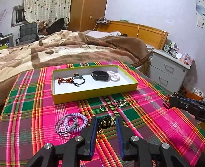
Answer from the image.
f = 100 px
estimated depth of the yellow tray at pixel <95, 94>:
29 cm
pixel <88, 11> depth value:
170 cm
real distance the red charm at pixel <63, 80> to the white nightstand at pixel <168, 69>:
90 cm
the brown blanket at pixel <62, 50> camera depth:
82 cm
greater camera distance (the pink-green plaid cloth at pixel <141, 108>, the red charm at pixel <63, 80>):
the red charm
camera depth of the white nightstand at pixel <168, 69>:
81 cm
